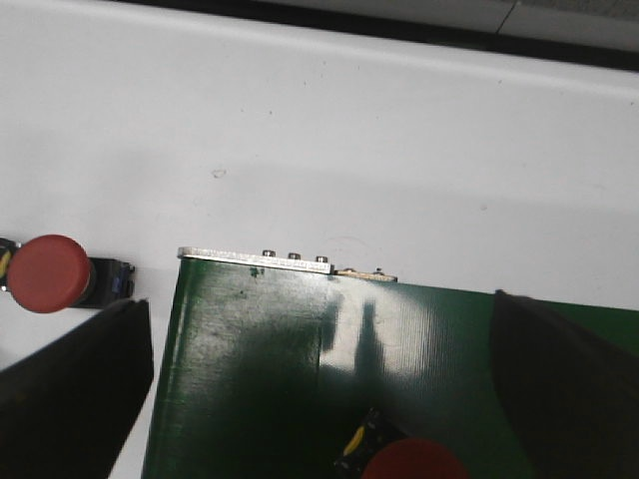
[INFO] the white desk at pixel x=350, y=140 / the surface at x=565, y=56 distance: 173 mm
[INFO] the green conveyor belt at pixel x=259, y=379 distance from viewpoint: 236 mm
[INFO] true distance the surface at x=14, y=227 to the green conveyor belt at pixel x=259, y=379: 198 mm
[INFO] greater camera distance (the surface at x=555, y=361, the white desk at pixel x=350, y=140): the white desk at pixel x=350, y=140
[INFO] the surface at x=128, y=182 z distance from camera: 327 mm
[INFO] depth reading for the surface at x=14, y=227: 316 mm
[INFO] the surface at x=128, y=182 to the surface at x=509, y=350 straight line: 288 mm
